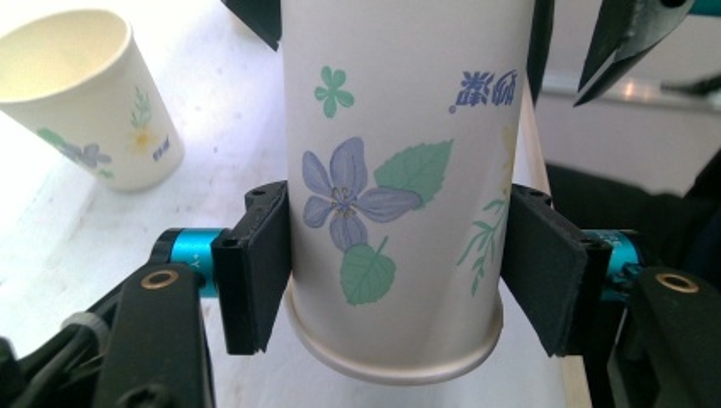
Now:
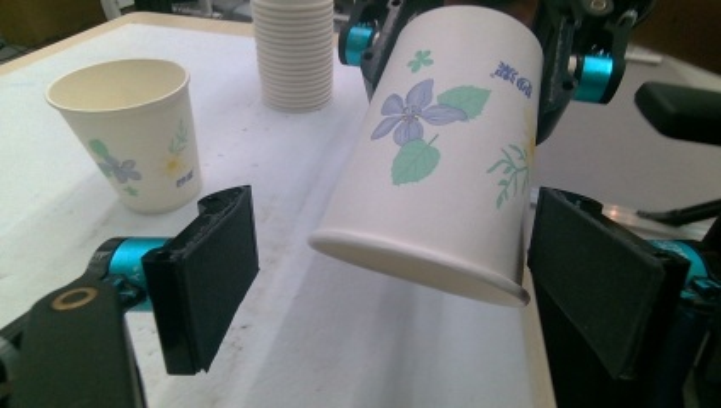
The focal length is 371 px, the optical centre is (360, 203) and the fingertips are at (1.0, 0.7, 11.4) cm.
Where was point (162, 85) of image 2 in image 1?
[106, 42]
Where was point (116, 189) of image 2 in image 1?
[90, 172]
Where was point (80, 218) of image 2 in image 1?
[63, 206]
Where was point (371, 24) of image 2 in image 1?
out of view
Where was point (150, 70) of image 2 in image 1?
[88, 21]
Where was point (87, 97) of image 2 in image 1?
[23, 76]
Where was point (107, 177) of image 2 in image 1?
[76, 163]
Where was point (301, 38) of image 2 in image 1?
out of view
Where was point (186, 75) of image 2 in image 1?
[127, 27]
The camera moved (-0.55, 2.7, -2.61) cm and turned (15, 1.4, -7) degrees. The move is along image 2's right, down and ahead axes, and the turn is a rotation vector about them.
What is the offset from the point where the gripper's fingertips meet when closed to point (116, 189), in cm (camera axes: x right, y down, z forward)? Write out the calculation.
Match in image 1: (90, 172)
Lens distortion: small
Without the rotation = (90, 172) rotated by (-15, -1.4, 7) degrees = (76, 236)
Parallax in y = 236 - 189 = 47 px
Pixels from centre = 236 - 203 = 33 px
Depth = (focal length * move down - pixels from centre * move ahead) / parallax = (371 * 2.7 - 33 * (-2.61)) / 47 = (1001.7 - (-86.13)) / 47 = 1087.83 / 47 = 23.1 cm
Right of the camera ≈ -15.4 cm
Down from the camera ≈ -0.9 cm
From the fingertips = (right, down, depth) - fingertips = (-15.4, -0.9, 23.1) - (1.0, 0.7, 11.4) = (-16.4, -1.6, 11.7) cm
Between the fingers? no
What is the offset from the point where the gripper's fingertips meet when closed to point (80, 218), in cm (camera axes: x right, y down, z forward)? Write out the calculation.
Match in image 1: (63, 206)
Lens distortion: small
Without the rotation = (63, 206) rotated by (-15, -1.4, 7) degrees = (36, 267)
Parallax in y = 267 - 218 = 49 px
Pixels from centre = 267 - 203 = 64 px
Depth = (focal length * move down - pixels from centre * move ahead) / parallax = (371 * 2.7 - 64 * (-2.61)) / 49 = (1001.7 - (-167.04)) / 49 = 1168.74 / 49 = 23.9 cm
Right of the camera ≈ -18.3 cm
Down from the camera ≈ 1.0 cm
From the fingertips = (right, down, depth) - fingertips = (-18.3, 1.0, 23.9) - (1.0, 0.7, 11.4) = (-19.3, 0.3, 12.5) cm
Between the fingers? no
